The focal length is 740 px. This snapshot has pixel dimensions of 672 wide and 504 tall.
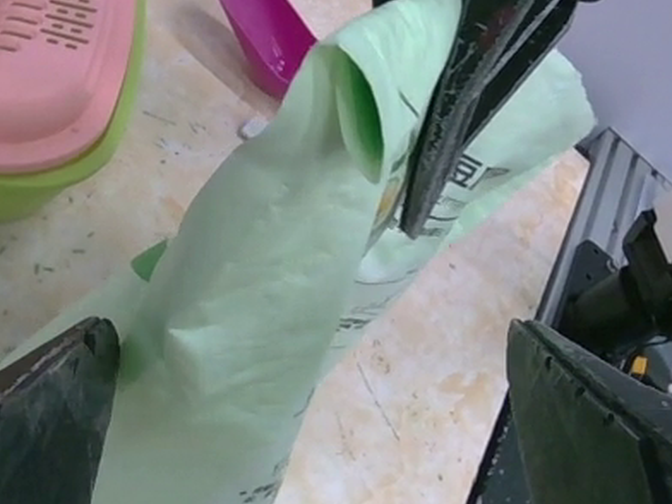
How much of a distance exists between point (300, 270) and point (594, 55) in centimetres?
79.7

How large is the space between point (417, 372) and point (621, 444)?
0.447 metres

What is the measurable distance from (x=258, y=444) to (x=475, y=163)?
0.152 m

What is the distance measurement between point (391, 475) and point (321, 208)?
1.278ft

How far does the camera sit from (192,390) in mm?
138

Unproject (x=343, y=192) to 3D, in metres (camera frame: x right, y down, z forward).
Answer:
(0.001, -0.010, 0.123)

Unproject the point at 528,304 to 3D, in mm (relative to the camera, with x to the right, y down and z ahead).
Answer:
(165, 45, 643)

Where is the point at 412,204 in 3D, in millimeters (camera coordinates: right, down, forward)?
(19, -12, 188)

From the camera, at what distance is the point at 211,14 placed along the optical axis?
61.8 centimetres

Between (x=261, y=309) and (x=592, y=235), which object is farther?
(x=592, y=235)

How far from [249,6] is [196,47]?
0.054 meters

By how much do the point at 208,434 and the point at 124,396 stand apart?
20mm

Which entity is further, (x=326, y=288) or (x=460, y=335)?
(x=460, y=335)

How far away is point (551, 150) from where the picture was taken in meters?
0.287

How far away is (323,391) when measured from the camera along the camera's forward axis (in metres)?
0.486

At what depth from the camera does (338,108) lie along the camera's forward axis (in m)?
0.116

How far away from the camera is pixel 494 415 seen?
21.87 inches

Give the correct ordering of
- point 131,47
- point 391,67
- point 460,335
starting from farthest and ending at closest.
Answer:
point 460,335
point 131,47
point 391,67

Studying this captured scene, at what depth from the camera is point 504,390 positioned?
0.575 metres

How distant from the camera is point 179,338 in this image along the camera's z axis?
134 mm

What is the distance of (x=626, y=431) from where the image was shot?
94 millimetres

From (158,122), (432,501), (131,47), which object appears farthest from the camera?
(158,122)

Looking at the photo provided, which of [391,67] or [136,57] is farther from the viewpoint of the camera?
[136,57]
